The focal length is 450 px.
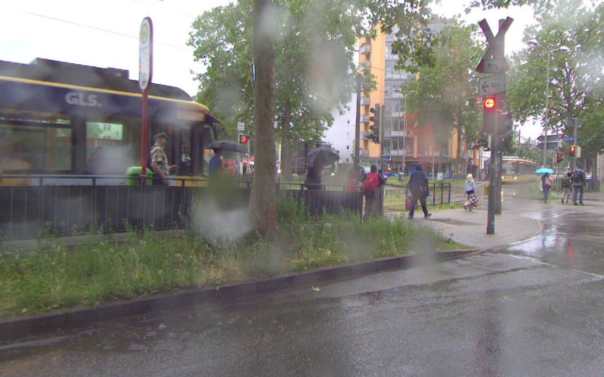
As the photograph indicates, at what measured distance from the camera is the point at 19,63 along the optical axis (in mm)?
8639

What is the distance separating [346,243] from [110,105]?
580 cm

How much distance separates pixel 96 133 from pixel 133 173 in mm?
2439

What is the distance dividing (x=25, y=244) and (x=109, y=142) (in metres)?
5.93

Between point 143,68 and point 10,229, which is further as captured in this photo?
point 143,68

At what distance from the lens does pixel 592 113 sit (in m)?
33.5

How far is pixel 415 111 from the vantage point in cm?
5709

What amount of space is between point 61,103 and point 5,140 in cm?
117

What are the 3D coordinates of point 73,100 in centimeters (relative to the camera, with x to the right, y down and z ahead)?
(-458, -171, 907)

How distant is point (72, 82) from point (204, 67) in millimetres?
17611

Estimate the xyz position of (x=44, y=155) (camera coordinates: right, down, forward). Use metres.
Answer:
(-4.98, -0.64, 8.85)

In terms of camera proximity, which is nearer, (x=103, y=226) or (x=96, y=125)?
(x=103, y=226)

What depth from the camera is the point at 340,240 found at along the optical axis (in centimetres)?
713

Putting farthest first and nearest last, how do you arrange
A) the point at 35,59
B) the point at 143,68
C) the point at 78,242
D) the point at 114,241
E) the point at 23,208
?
the point at 35,59, the point at 143,68, the point at 23,208, the point at 114,241, the point at 78,242

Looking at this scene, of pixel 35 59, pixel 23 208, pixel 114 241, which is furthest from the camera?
pixel 35 59

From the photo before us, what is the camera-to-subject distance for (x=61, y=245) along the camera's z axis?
6.53m

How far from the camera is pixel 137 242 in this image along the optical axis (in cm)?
686

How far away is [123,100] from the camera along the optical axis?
382 inches

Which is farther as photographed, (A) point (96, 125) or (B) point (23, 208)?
(A) point (96, 125)

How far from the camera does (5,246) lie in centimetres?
547

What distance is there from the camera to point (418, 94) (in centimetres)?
5242

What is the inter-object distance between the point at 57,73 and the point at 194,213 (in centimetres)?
504

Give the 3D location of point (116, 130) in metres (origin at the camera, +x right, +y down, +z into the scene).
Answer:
(-4.87, -1.48, 11.93)
